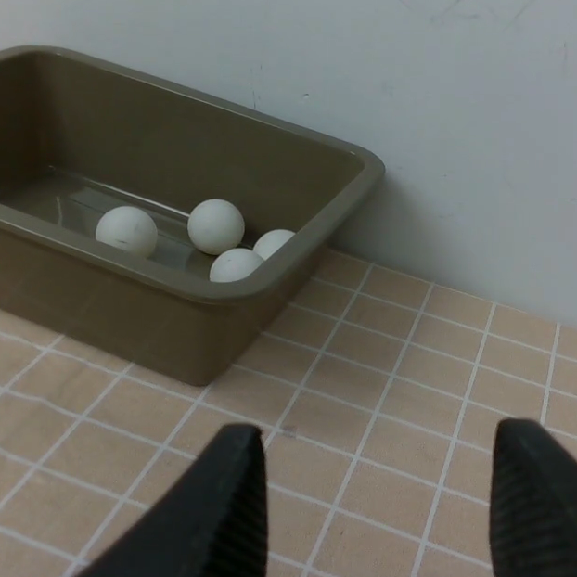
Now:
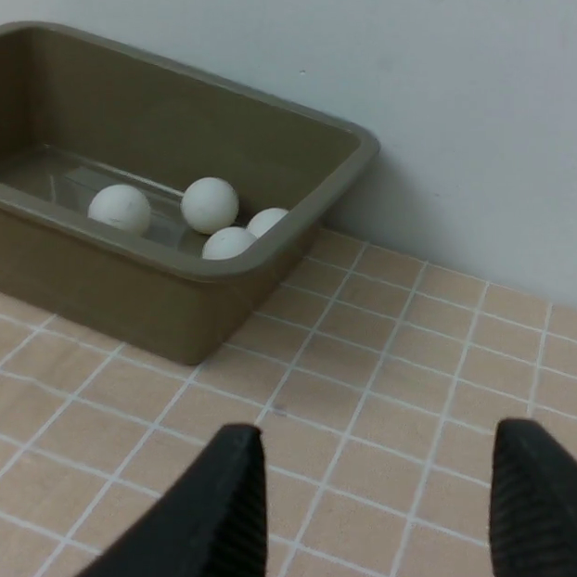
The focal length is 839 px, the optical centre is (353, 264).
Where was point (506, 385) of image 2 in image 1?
[516, 407]
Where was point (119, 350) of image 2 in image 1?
[127, 370]
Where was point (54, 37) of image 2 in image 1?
[63, 60]
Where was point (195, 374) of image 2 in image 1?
[203, 395]
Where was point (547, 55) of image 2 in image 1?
[555, 77]
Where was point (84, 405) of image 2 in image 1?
[94, 426]
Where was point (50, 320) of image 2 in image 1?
[58, 341]
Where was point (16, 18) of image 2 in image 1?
[20, 42]
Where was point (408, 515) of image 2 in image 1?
[421, 539]
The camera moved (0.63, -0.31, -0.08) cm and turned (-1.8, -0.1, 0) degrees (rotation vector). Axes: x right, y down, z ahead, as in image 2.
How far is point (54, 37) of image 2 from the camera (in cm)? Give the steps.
In image 1: (63, 60)
Lens distortion: small
With the camera's turn undone = (63, 60) rotated by (1.8, 0.1, 0) degrees = (62, 32)
Disparity in x = 62 - 54 = 8 px, too small to triangulate
Depth: about 63.4 cm
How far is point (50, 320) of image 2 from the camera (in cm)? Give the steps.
In image 1: (58, 341)
Lens distortion: small
With the camera's turn undone = (58, 341) rotated by (1.8, 0.1, 0) degrees = (60, 314)
Disparity in x = 60 - 50 = 10 px
Pixels from centre = 60 - 353 = -293 px
Depth = (focal length * move right - pixels from centre * move ahead) / disparity = (839 * 0.63 - (-293) * (-0.08)) / 10 = (528.57 - 23.44) / 10 = 505.13 / 10 = 50.5 cm
